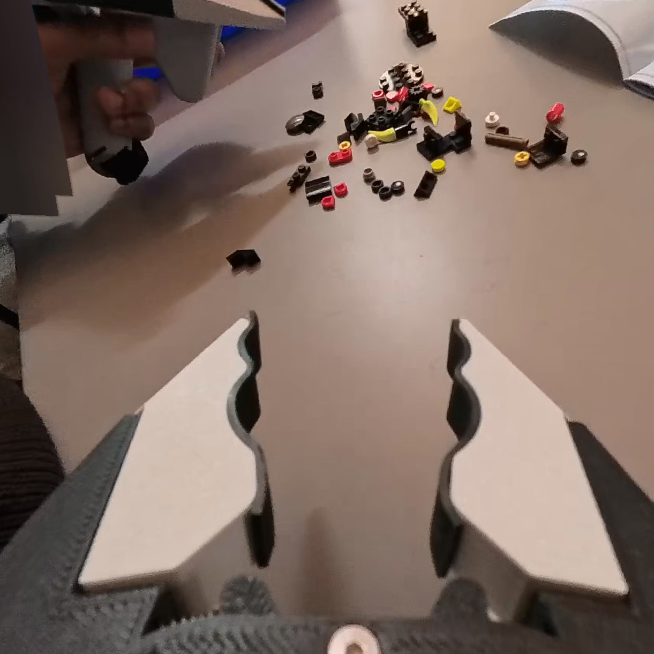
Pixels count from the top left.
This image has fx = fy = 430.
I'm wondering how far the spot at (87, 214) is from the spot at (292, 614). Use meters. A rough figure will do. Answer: roughly 0.32 meters
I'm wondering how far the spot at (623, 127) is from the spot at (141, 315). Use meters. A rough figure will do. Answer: roughly 0.29 meters
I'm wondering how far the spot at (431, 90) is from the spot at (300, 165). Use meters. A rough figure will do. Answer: roughly 0.10 meters
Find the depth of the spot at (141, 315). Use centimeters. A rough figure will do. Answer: roughly 27 centimeters
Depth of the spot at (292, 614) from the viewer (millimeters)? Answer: roughly 153 millimeters
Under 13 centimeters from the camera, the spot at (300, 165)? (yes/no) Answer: no
